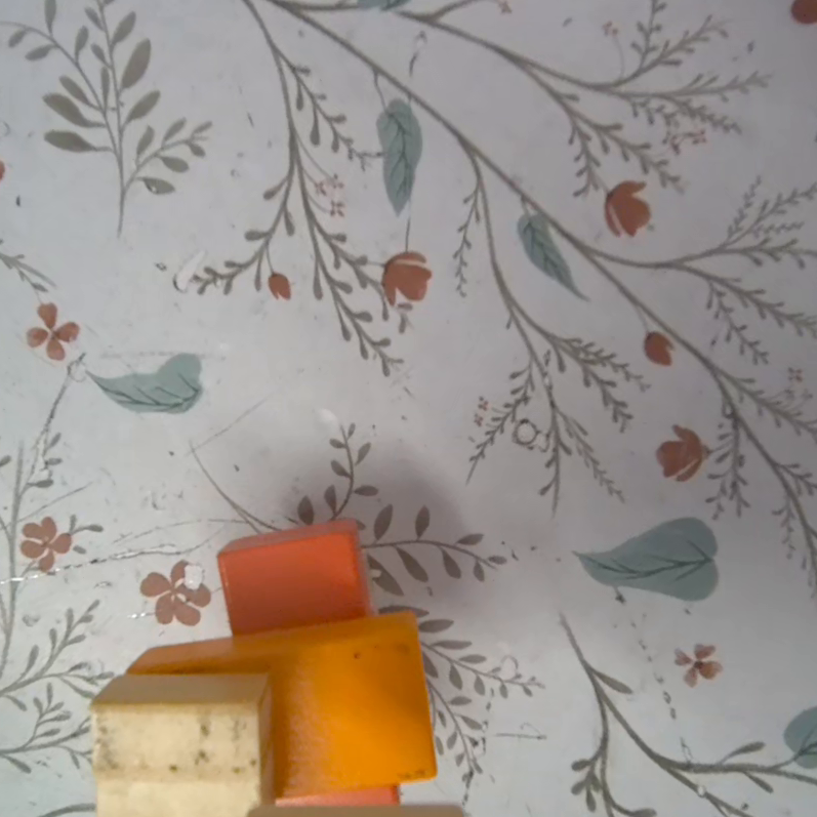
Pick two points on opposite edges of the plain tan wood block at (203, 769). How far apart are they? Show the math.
True size ~ 3.1 cm
Edge pixels: (94, 773), (271, 768)
Apparent size = sqrt((271 - 94)**2 + (773 - 768)**2) = 177 px
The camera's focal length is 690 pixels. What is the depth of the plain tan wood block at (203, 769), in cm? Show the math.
Depth = focal length * true size / apparent size = 690 * 3.1 / 177 = 12.1 cm
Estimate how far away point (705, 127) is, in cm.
15.8
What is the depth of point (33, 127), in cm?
16.6
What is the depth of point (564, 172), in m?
0.16
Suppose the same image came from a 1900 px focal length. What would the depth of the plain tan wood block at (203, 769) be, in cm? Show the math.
Depth = focal length * true size / apparent size = 1900 * 3.1 / 177 = 33.3 cm
